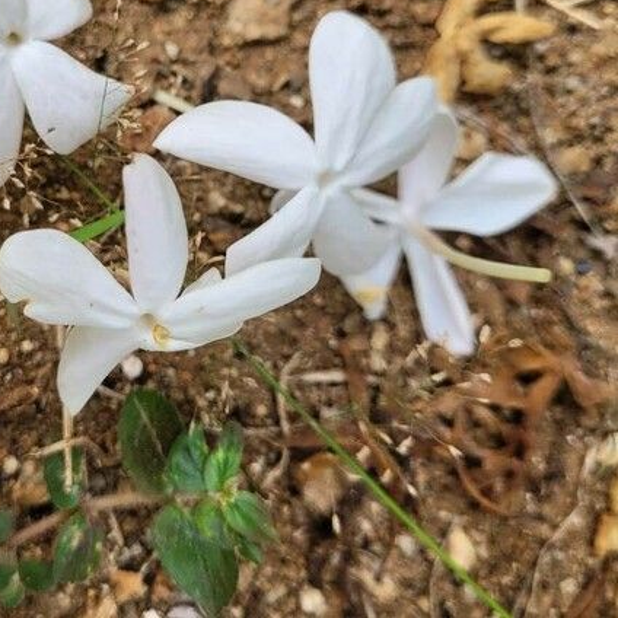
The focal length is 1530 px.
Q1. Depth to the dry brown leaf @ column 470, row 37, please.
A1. ~21.4 cm

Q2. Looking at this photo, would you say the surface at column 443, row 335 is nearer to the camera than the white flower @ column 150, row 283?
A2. no

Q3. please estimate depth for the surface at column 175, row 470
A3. ~19.4 cm

